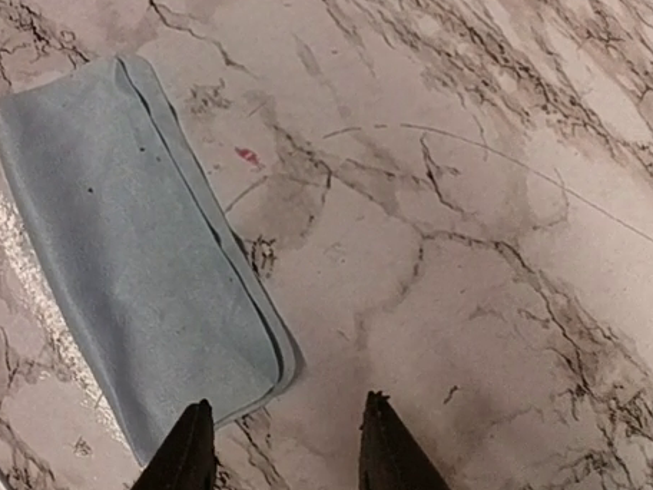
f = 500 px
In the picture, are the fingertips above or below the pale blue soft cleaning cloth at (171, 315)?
below
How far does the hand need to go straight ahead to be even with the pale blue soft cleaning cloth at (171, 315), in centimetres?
6.1
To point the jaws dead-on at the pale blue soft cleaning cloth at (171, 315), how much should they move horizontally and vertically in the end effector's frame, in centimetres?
3.8 to the left / 2.4 down
